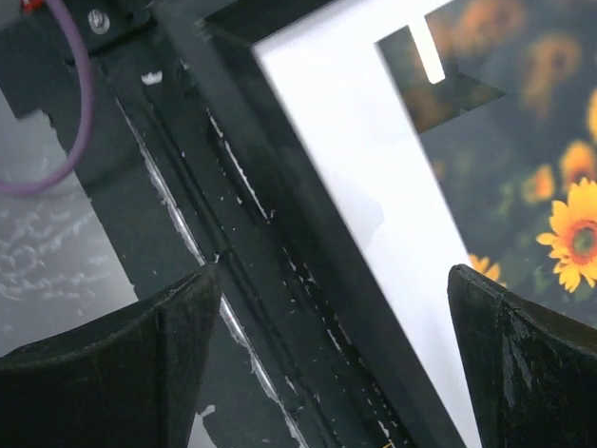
Find the depth of point (529, 68).
(A) 17.4 cm
(B) 9.2 cm
(C) 4.8 cm
A
Tell me if point (542, 21) is beyond 40 cm from the camera.
(A) Yes
(B) No
B
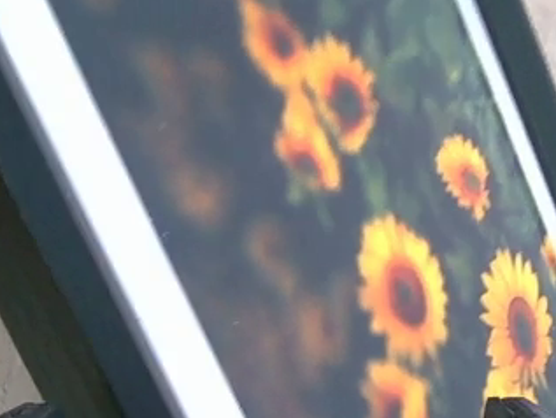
Find the depth of point (58, 36).
(A) 49.1 cm
(B) 30.5 cm
(C) 79.2 cm
(D) 18.9 cm
D
Tell me if point (100, 2) is beyond 8 cm from the camera.
(A) No
(B) Yes
B
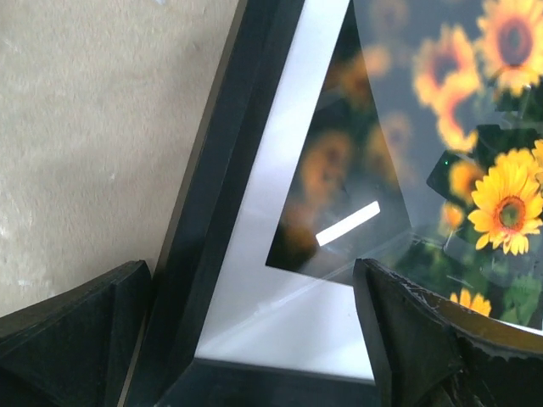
Find the depth of point (56, 165).
(A) 28.5 cm
(B) 13.6 cm
(C) 6.5 cm
(D) 59.6 cm
B
Tell me if point (296, 191) is beyond 39 cm from the camera.
(A) Yes
(B) No
B
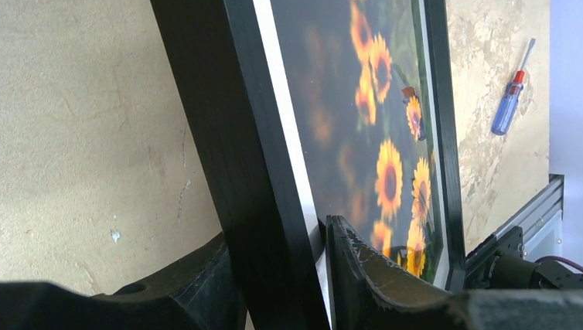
Find the depth of point (216, 292).
(A) 1.9 cm
(B) 4.0 cm
(C) 8.6 cm
C
Tell me if point (213, 302) is beyond 4 cm from the camera.
(A) Yes
(B) No
A
